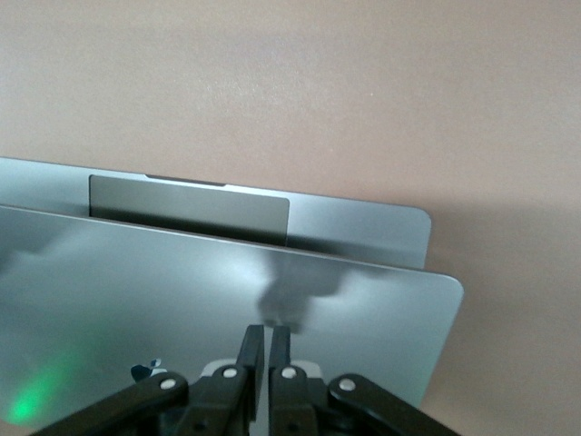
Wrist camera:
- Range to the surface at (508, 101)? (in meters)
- 0.196 m.
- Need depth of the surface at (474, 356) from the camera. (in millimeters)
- 224 mm.
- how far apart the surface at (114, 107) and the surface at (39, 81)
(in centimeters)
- 5.6 cm.
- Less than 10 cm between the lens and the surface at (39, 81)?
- No.
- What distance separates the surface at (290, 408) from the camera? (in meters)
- 0.093 m.
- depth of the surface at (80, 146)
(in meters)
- 0.237 m.
